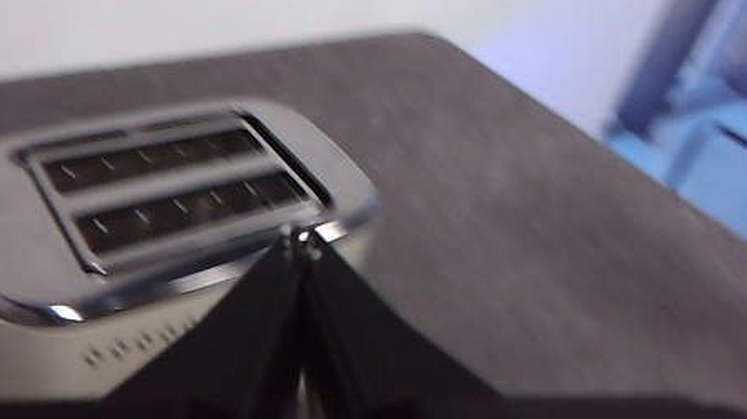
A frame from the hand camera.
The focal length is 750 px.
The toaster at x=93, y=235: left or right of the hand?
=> left
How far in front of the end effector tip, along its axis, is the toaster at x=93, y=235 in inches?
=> 9.2 inches
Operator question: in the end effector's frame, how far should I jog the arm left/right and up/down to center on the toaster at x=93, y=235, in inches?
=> 4.3 inches to the left, 5.2 inches down
